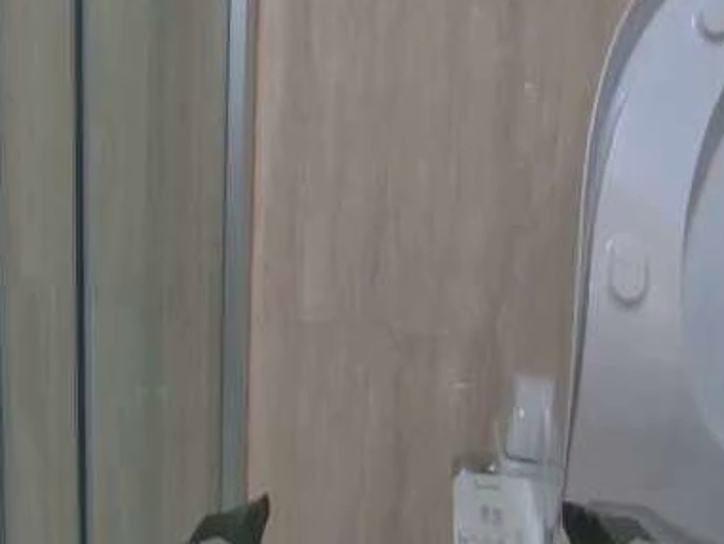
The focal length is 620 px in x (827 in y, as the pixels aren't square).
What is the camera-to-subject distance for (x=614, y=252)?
524 mm

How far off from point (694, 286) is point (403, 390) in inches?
16.02

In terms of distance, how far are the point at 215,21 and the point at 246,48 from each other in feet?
0.167

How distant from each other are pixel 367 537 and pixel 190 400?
0.286 metres

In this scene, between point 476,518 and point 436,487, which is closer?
point 476,518

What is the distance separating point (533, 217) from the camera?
0.853 metres

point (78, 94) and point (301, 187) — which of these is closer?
point (78, 94)

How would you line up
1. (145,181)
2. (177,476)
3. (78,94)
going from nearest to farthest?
(78,94), (145,181), (177,476)

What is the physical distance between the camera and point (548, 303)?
2.797ft

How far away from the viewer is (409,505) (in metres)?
0.866

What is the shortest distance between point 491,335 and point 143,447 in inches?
18.29

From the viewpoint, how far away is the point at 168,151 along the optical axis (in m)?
0.727

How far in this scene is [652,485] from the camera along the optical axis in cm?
50.2

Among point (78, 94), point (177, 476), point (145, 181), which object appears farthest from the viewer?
point (177, 476)

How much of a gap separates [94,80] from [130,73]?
8.7 cm

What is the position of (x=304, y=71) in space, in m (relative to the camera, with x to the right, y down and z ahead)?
(-0.080, -0.208, 0.881)

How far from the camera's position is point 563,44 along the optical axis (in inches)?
33.31

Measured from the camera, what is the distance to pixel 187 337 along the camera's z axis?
2.669 feet

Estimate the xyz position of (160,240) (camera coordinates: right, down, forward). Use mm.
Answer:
(-234, -26, 732)

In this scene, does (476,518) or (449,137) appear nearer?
(476,518)

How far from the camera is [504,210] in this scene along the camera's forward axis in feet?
2.809

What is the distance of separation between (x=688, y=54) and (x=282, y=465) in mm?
638

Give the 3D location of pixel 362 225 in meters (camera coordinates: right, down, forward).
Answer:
(0.000, -0.048, 0.875)
